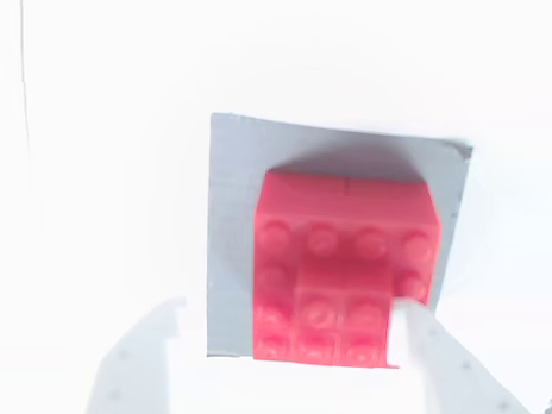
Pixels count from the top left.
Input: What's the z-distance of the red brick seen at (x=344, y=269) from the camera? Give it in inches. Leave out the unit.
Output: 4.3
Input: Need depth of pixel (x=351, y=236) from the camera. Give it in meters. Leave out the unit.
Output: 0.110
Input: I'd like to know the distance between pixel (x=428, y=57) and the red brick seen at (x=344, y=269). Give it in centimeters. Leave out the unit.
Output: 4.2
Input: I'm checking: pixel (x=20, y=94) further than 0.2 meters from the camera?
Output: No.
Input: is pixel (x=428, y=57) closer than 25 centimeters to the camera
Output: Yes.
